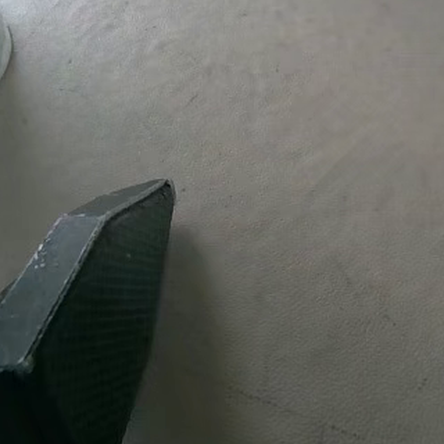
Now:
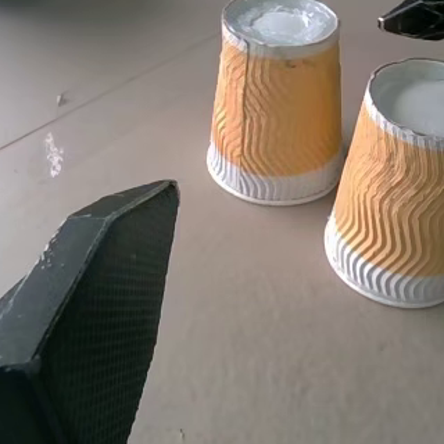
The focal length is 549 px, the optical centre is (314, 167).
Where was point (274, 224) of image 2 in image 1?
out of view
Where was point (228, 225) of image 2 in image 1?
out of view
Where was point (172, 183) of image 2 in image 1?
on the gripper
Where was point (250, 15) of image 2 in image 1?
out of view
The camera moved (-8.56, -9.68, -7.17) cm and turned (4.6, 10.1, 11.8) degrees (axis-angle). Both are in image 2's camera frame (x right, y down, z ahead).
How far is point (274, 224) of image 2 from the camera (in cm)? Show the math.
Same point in image 1: out of view, so can't triangulate
Depth ≈ 26.8 cm
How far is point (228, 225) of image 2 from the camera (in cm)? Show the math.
Same point in image 1: out of view, so can't triangulate
Depth ≈ 26.6 cm
